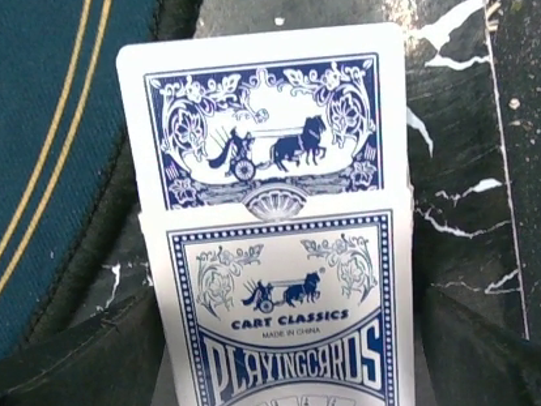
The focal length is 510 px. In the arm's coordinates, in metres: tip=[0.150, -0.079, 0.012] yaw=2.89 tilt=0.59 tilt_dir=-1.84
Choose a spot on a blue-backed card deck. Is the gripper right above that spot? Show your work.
Blue-backed card deck: at (267, 136)
Spot straight below the gripper: (293, 300)
Offset right in the image ≈ -0.006 m
Offset up in the image ≈ 0.048 m
Image right, in the arm's axes = (cos(yaw), sin(yaw)) = (cos(2.89), sin(2.89)) = (-0.969, 0.249)
Image up, in the arm's axes = (-sin(yaw), cos(yaw)) = (-0.249, -0.969)
Move = offset right × image right + offset up × image up = -0.006 × (-0.969, 0.249) + 0.048 × (-0.249, -0.969) = (-0.006, -0.048) m
Target = tip + move = (0.150, -0.079) + (-0.006, -0.048) = (0.144, -0.127) m
Length of the move = √((-0.006)² + (-0.048)²) = 0.048 m
Lined up (within 0.02 m)? 0.048 ≥ 0.02, so no
